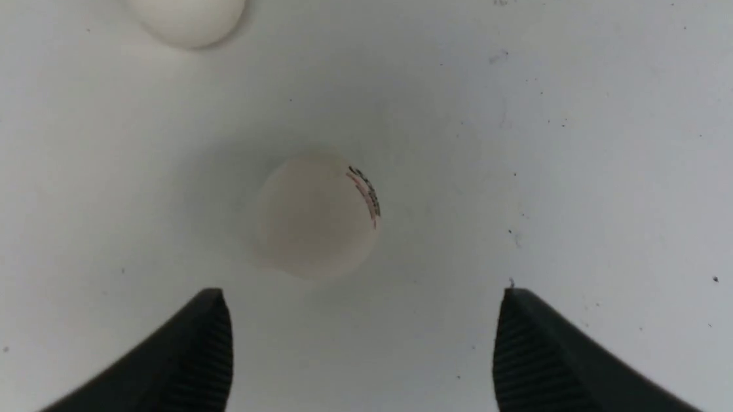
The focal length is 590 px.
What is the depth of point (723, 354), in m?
0.252
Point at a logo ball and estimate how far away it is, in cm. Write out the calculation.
Pixel: (318, 216)
Endpoints: (255, 195), (377, 236)
Apparent size = √((377 − 255)² + (236 − 195)²) = 129 px
True size ≈ 4.7 cm
Distance from the camera = focal length × true size / apparent size = 590 × 4.7 / 129 = 21.5 cm
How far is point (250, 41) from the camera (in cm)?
22.9
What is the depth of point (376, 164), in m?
0.229
